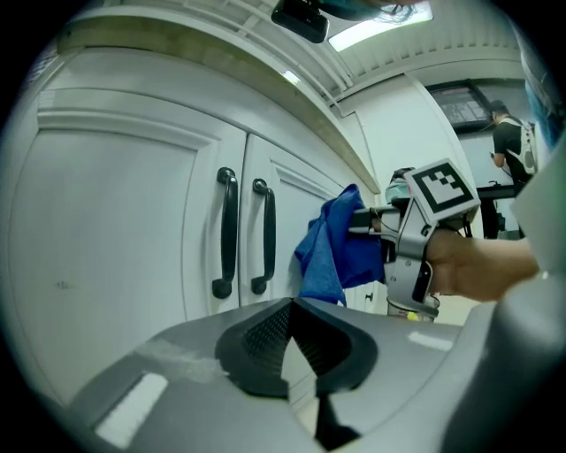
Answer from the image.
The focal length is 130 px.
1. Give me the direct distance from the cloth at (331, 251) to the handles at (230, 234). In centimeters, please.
12.1cm
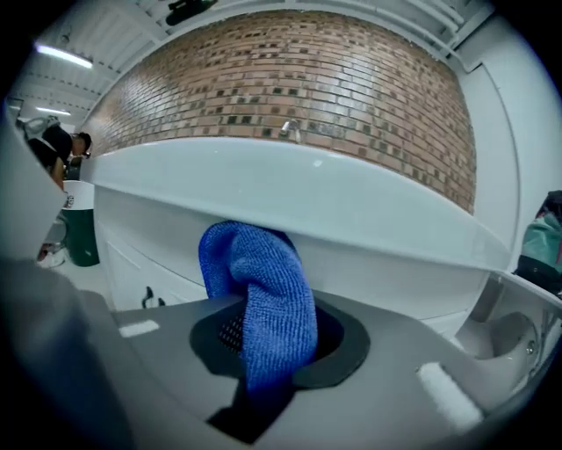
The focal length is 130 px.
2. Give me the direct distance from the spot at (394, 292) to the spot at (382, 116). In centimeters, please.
78.8cm
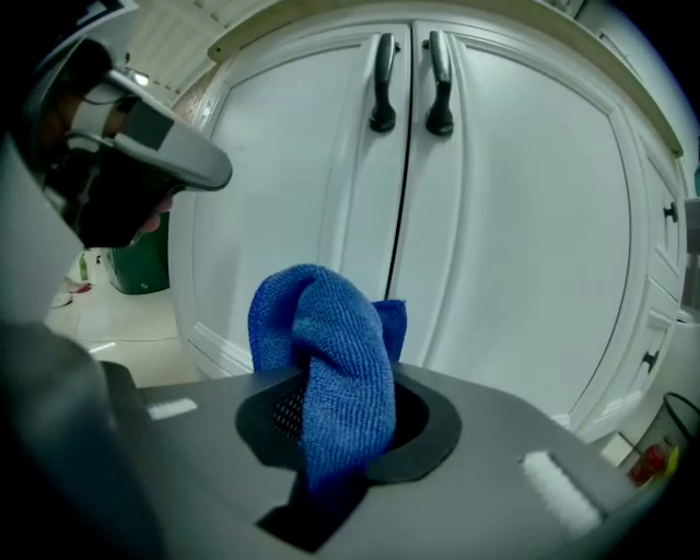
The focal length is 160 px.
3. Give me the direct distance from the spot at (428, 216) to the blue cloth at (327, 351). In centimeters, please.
8.9cm
